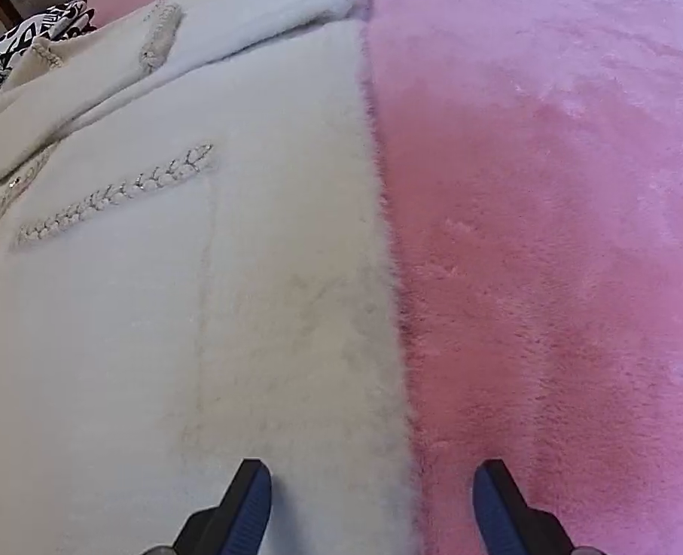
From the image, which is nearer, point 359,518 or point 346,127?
point 359,518

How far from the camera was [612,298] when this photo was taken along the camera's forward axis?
0.370 ft

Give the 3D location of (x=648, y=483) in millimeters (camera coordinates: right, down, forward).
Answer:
(75, 48, 86)

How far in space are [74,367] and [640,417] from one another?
0.193 m

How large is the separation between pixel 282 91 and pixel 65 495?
197 millimetres

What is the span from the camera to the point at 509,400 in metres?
0.109

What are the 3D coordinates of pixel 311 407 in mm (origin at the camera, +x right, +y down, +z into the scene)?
(-8, 35, 122)

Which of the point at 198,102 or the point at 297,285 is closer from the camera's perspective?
the point at 297,285

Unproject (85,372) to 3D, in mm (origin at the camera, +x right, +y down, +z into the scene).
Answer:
(-99, 33, 155)

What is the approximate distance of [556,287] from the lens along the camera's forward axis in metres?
0.121

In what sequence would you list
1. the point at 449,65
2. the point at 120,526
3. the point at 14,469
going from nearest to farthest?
1. the point at 120,526
2. the point at 14,469
3. the point at 449,65

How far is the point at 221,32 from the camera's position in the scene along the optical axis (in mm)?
300

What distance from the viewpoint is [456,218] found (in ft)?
0.472

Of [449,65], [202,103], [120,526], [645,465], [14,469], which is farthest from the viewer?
[202,103]

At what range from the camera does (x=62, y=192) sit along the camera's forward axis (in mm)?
233

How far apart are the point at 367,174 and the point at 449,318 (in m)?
0.064

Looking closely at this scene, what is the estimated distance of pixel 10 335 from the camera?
0.604 ft

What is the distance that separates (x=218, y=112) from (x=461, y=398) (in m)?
0.182

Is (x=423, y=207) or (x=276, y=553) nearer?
(x=276, y=553)

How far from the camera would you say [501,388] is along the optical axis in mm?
112

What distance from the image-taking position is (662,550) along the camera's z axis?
7.6cm

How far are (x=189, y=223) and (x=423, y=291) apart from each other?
96 millimetres

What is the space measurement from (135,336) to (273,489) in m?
0.079
